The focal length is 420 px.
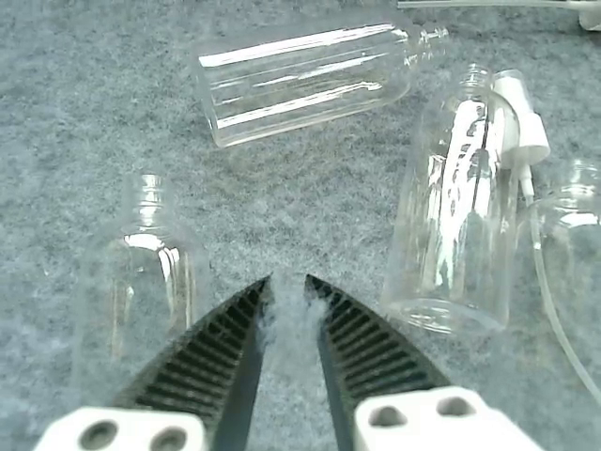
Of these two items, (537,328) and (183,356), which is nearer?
(183,356)

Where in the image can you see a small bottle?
(142, 272)

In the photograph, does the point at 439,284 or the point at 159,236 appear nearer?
the point at 439,284

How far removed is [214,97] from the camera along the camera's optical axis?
0.565 feet

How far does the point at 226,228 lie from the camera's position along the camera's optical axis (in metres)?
0.179

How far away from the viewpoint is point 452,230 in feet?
0.494

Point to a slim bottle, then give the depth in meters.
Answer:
[460, 226], 0.151 meters

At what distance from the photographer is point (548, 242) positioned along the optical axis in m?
0.184

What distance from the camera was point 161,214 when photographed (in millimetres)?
177

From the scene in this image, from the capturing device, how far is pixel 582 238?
185mm

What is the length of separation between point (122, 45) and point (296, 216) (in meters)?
0.127

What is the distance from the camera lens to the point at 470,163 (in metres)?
0.161

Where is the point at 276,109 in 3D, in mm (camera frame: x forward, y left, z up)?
(195, 11, 53)

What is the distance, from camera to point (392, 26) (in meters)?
0.179

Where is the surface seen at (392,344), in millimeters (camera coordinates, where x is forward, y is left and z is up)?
(92, -20, -26)

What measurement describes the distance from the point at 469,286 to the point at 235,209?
0.097 meters

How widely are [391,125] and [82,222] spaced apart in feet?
0.474

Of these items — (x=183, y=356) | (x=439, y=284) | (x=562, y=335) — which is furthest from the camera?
(x=562, y=335)

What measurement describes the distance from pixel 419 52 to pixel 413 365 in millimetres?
152
